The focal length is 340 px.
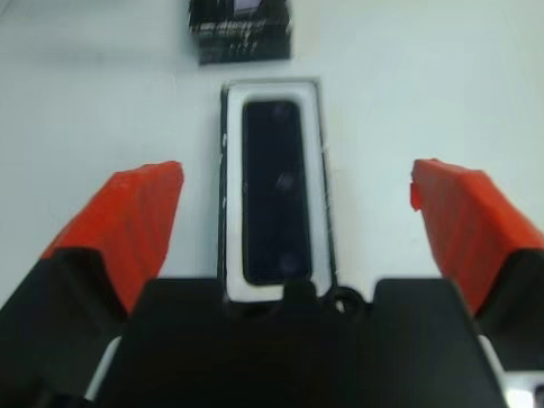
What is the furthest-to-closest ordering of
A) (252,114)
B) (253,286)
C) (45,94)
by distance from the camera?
(45,94)
(252,114)
(253,286)

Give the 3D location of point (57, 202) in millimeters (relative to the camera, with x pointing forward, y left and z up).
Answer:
(172, 105, 1)

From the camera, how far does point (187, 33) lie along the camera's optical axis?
0.673ft

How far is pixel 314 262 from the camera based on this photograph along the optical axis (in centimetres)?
13.8

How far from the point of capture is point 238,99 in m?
0.16

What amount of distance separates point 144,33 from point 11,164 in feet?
0.34

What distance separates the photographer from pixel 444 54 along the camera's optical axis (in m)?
0.20

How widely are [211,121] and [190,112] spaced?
1.3cm

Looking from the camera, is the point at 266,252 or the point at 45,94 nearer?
the point at 266,252

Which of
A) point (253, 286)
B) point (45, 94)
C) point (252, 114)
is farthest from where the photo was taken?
point (45, 94)

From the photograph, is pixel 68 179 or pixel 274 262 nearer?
pixel 274 262

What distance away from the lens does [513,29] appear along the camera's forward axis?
20.1 cm

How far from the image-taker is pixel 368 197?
169mm

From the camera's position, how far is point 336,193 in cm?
16.9

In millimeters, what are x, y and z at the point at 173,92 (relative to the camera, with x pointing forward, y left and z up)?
(191, 55, 62)

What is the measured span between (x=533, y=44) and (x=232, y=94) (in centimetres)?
19.3

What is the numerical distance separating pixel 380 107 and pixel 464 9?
0.10 m

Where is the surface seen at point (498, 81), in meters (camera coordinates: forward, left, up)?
(0.189, -0.134, 0.073)

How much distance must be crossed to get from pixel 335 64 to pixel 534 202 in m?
0.13

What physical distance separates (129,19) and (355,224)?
0.18 m

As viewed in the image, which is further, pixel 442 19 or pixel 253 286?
pixel 442 19

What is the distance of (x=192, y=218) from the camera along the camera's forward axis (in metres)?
0.17

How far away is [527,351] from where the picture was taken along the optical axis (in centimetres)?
6.8
